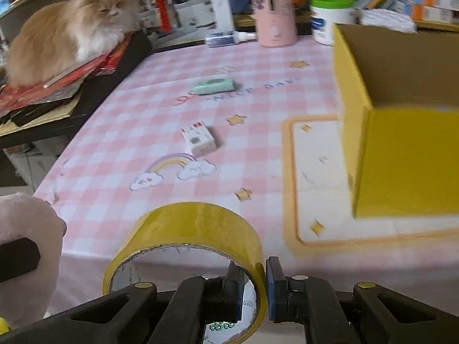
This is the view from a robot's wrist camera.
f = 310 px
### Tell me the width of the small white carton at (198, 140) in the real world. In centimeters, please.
3.3 cm

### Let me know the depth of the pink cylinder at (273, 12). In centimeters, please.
54.4 cm

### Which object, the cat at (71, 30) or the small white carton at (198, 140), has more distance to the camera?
the cat

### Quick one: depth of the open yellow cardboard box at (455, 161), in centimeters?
20.5 cm

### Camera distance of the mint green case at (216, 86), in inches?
18.5 in

